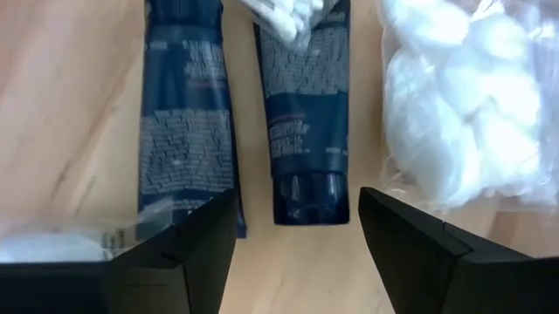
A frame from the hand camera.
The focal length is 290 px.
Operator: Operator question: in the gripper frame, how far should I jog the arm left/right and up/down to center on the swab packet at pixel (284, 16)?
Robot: left by 0.8 cm / up by 6.8 cm
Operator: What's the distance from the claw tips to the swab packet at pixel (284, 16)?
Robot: roughly 7.3 cm
